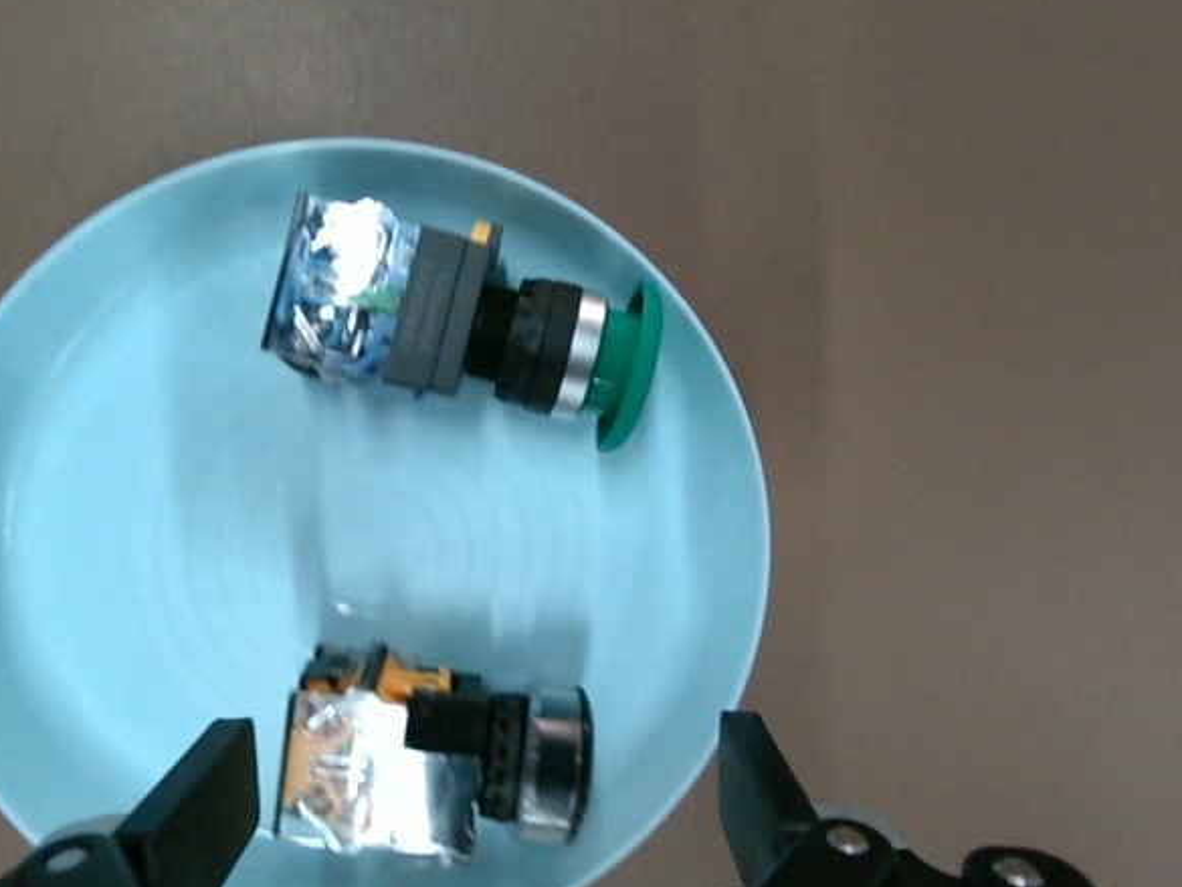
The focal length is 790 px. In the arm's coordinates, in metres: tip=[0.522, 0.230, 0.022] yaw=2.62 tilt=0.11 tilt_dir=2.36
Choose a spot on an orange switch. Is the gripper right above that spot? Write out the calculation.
Orange switch: pixel (435, 752)
Spot straight below the gripper: (490, 704)
Offset right in the image ≈ -0.013 m
Offset up in the image ≈ -0.008 m
Image right, in the arm's axes = (cos(yaw), sin(yaw)) = (cos(2.62), sin(2.62)) = (-0.867, 0.498)
Image up, in the arm's axes = (-sin(yaw), cos(yaw)) = (-0.498, -0.867)
Move = offset right × image right + offset up × image up = -0.013 × (-0.867, 0.498) + (-0.008) × (-0.498, -0.867) = (0.015, 0.000) m
Goal = tip + move = (0.522, 0.230) + (0.015, 0.000) = (0.537, 0.230) m
Length of the move = √(0.015² + 0.000²) = 0.015 m
Lined up (within 0.02 m)? 0.015 < 0.02, so yes
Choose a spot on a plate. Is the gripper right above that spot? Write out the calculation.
Plate: pixel (93, 548)
Spot straight below the gripper: (490, 704)
Offset right in the image ≈ -0.091 m
Offset up in the image ≈ 0.036 m
Image right, in the arm's axes = (cos(yaw), sin(yaw)) = (cos(2.62), sin(2.62)) = (-0.867, 0.498)
Image up, in the arm's axes = (-sin(yaw), cos(yaw)) = (-0.498, -0.867)
Move = offset right × image right + offset up × image up = -0.091 × (-0.867, 0.498) + 0.036 × (-0.498, -0.867) = (0.061, -0.077) m
Goal = tip + move = (0.522, 0.230) + (0.061, -0.077) = (0.583, 0.153) m
Length of the move = √(0.061² + (-0.077)²) = 0.098 m
Lined up (within 0.02 m)? 0.098 ≥ 0.02, so no
